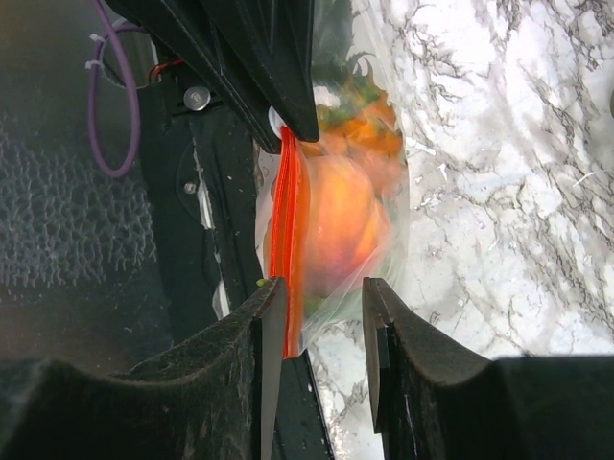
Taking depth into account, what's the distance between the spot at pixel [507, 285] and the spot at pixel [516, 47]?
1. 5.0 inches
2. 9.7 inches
2
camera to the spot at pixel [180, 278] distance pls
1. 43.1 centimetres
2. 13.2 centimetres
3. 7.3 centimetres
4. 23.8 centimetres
1
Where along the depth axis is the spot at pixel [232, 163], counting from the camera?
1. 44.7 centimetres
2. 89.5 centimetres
1
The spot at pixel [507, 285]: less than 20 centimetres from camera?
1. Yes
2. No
2
